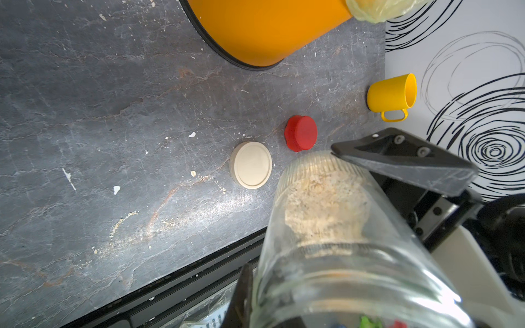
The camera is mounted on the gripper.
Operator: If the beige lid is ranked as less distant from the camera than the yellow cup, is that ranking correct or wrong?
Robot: Correct
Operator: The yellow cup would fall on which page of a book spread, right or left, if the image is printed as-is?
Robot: Right
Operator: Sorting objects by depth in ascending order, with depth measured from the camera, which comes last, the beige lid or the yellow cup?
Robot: The yellow cup
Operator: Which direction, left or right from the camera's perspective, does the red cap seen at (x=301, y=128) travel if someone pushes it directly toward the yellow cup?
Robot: Right
